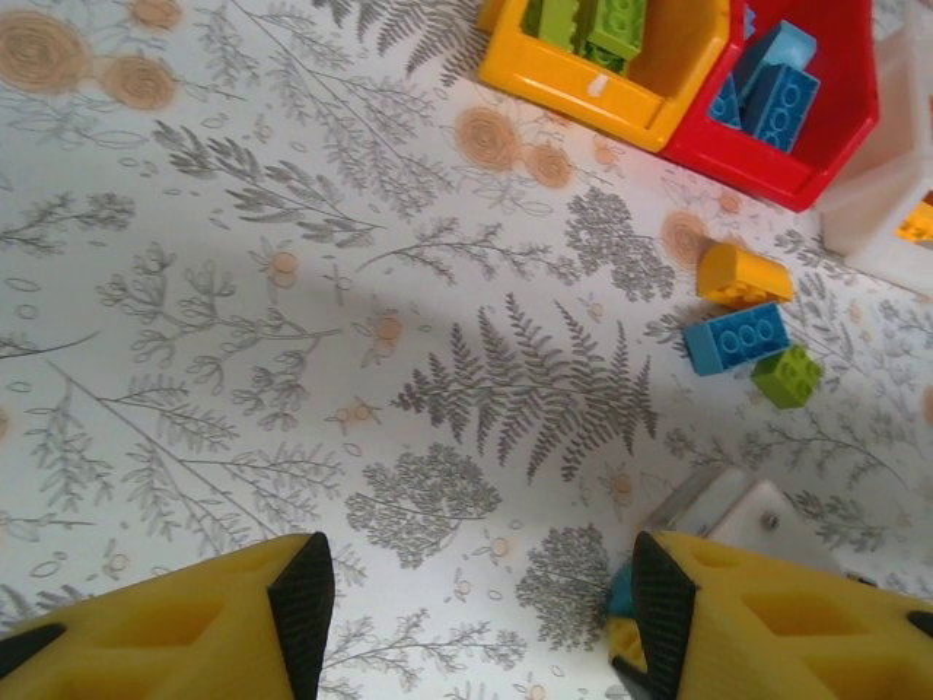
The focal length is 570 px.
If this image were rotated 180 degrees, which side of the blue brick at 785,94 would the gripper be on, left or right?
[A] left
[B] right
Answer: [B]
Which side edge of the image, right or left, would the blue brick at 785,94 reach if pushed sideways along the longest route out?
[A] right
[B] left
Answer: [B]
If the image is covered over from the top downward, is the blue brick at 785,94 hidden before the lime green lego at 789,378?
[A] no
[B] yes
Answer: [B]
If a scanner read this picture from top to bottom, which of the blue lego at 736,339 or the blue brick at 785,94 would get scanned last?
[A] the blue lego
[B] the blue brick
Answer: [A]
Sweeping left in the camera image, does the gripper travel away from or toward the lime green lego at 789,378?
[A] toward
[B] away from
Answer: [B]
